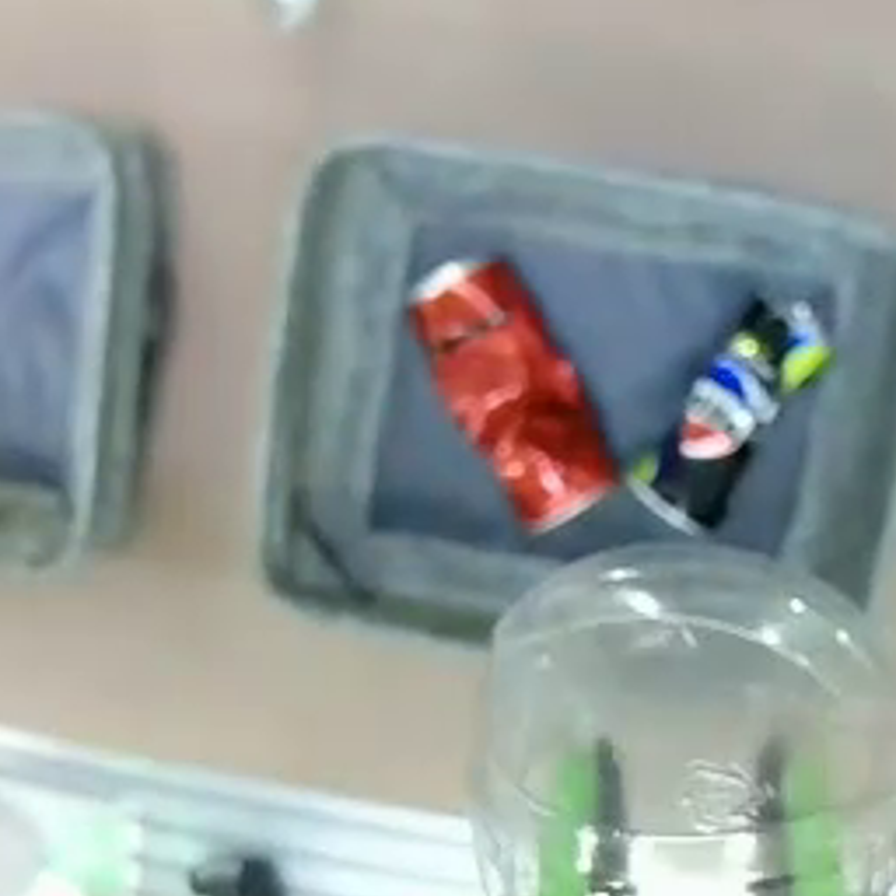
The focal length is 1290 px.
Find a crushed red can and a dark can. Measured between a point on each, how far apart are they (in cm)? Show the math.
Crushed red can: at (509, 390), depth ≈ 58.2 cm
Dark can: at (782, 348), depth ≈ 56.4 cm
Difference in the image plane ≈ 12.3 cm
Depth difference = 58.2 − 56.4 = 1.8 cm
Total distance = √(difference in the image plane² + depth difference²) = √(12.3² + 1.8²) = 12.4 cm
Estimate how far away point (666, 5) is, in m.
0.588
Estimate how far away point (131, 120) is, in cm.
61.0
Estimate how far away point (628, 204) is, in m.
0.599
